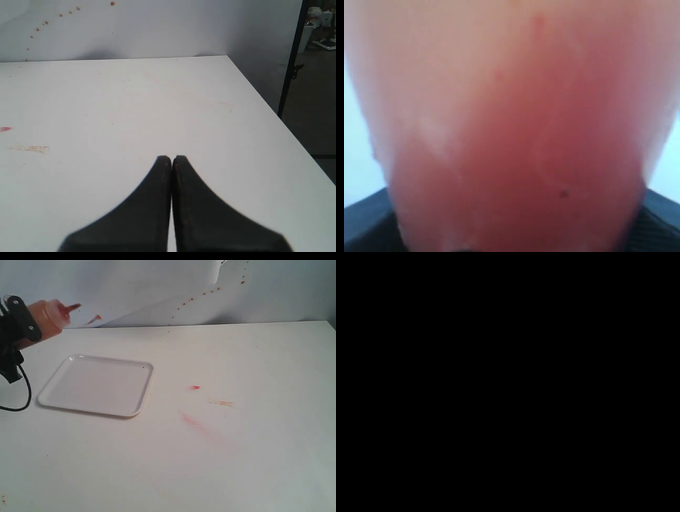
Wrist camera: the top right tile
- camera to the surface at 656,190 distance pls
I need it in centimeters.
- about 23.4 cm
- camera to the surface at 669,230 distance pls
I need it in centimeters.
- about 6.7 cm
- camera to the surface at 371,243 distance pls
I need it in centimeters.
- about 6.6 cm
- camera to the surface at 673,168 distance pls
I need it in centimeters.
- about 22.0 cm
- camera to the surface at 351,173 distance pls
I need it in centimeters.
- about 35.4 cm
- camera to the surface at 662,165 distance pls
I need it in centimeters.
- about 22.9 cm
